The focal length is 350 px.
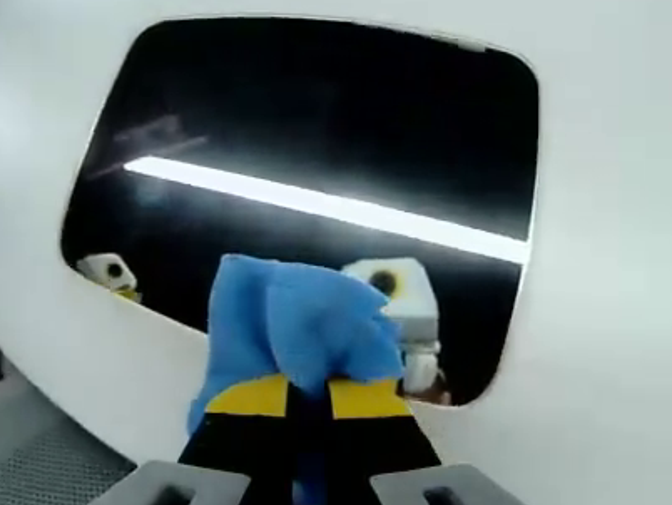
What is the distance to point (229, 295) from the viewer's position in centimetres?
12.1

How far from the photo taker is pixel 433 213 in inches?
5.31

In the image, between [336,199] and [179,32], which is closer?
[336,199]

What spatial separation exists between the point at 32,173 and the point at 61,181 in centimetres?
4.0

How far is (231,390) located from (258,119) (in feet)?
0.374

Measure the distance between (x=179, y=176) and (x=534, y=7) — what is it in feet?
0.706

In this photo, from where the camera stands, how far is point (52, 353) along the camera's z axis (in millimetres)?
157

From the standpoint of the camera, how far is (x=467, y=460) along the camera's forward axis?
0.127 metres

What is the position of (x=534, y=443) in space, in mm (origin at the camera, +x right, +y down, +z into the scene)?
(91, 87, 124)

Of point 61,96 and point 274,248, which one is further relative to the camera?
point 61,96

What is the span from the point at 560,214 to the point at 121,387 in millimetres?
225

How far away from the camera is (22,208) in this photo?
17.1cm

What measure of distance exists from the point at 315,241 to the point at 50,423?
21.0 centimetres

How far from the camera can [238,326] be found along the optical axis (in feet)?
0.388

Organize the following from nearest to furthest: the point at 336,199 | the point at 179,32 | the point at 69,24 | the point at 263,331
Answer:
1. the point at 263,331
2. the point at 336,199
3. the point at 179,32
4. the point at 69,24

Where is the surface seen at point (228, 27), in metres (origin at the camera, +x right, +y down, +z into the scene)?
(-0.056, -0.122, 0.156)

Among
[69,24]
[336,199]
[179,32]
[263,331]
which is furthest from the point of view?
[69,24]

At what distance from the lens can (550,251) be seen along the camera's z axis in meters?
0.131

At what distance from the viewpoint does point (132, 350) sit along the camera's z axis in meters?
0.149

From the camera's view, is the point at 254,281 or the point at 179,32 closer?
the point at 254,281

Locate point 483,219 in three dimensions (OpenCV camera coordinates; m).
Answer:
(0.059, -0.012, 0.132)

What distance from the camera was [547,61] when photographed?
5.42 inches

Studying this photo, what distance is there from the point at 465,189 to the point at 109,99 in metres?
0.199
